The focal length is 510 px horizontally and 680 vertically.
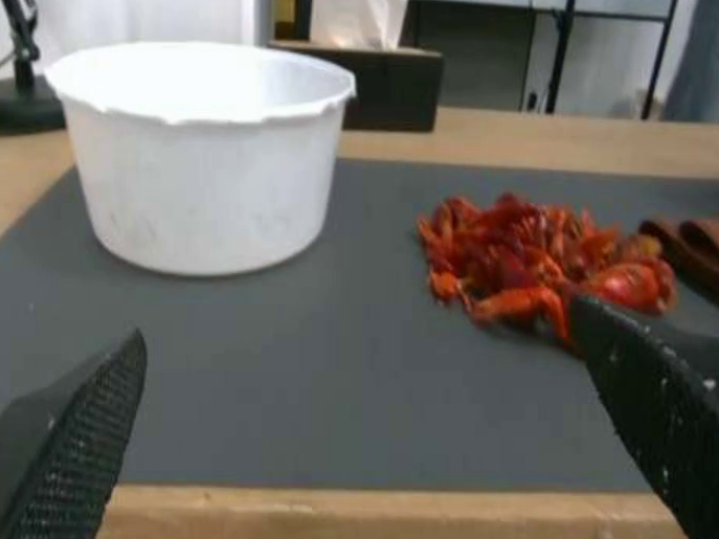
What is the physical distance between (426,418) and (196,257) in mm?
181

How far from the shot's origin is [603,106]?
313.1 centimetres

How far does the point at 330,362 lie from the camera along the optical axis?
288mm

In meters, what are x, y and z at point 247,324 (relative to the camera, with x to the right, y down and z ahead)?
(-0.070, 0.026, 0.315)

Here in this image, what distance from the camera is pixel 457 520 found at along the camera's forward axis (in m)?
0.22

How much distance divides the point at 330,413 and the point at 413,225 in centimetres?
21.7

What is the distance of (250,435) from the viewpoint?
0.24m

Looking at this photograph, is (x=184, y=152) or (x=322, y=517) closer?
(x=322, y=517)

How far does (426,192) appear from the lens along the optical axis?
51.7 centimetres

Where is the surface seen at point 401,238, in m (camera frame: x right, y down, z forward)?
(0.033, -0.019, 0.425)

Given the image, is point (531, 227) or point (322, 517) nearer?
point (322, 517)

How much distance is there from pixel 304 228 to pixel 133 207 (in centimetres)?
12.2

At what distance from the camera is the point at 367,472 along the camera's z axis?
22.8 centimetres

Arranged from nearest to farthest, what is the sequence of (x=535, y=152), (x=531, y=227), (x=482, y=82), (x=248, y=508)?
(x=248, y=508), (x=531, y=227), (x=535, y=152), (x=482, y=82)

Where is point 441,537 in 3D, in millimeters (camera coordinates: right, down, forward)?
(34, 86, 221)

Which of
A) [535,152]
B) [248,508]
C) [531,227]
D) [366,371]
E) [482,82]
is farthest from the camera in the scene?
[482,82]

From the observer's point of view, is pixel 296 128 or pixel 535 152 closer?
pixel 296 128

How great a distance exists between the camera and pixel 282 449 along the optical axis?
0.23m

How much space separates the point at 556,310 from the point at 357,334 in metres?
0.12

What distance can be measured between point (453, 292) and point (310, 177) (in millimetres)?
117

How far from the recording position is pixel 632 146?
789 mm

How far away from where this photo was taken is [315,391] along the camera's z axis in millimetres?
268

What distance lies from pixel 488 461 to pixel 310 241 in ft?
0.65
